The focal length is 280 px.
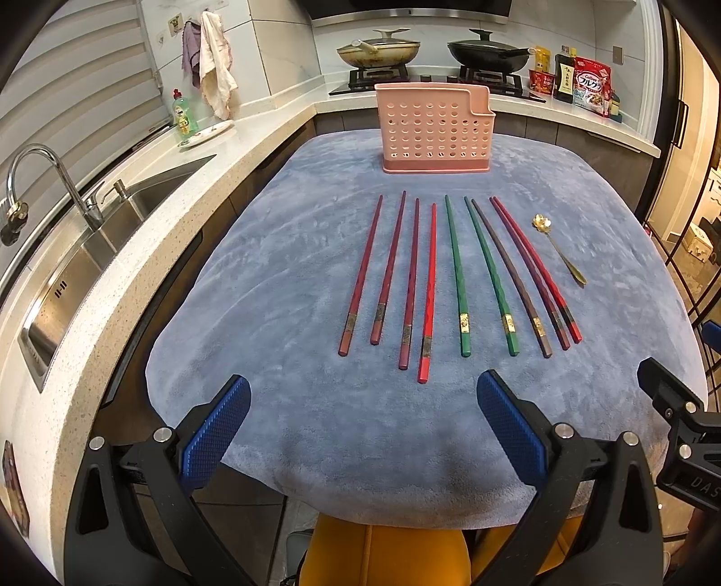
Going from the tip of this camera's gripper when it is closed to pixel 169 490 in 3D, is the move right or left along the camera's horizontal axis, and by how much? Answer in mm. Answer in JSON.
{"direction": "left", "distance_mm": 46}

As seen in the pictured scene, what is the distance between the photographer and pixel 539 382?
0.612ft

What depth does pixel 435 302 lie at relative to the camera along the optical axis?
0.25 meters

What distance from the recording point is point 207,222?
1.266 ft

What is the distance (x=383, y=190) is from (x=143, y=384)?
1.406 ft

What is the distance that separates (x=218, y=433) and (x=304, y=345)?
0.528ft

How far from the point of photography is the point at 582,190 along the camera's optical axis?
14.12 inches

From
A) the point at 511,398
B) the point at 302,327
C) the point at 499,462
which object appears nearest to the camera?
the point at 511,398

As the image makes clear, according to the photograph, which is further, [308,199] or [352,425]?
[308,199]

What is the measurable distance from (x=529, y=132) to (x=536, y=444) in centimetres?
95.3

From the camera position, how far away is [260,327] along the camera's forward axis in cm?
25.7

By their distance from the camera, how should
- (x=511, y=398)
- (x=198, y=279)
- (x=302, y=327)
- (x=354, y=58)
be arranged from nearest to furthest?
(x=511, y=398) → (x=302, y=327) → (x=198, y=279) → (x=354, y=58)

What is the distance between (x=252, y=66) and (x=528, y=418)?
1.03 m

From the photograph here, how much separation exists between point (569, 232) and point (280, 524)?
3.361ft

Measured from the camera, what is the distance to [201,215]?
1.194 feet

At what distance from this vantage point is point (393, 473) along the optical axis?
0.536 feet

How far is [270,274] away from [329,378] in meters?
0.14

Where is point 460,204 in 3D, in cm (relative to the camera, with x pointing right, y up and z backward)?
(13.4, 11.9, -34.7)

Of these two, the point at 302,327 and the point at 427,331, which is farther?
the point at 302,327

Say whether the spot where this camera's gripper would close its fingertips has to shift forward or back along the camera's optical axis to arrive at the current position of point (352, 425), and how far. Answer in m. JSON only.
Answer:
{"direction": "forward", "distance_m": 0.059}

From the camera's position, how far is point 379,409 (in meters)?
0.20

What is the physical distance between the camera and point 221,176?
0.40 metres

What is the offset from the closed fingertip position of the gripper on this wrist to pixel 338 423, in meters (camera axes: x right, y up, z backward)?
(-0.017, -0.064, -0.061)

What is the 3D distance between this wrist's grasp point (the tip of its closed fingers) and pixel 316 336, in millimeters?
120

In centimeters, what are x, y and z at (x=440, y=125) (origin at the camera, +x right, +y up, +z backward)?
(11.7, 24.9, -34.8)

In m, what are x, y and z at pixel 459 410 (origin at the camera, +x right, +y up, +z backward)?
(0.074, -0.089, -0.186)

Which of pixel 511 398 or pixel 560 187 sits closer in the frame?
pixel 511 398
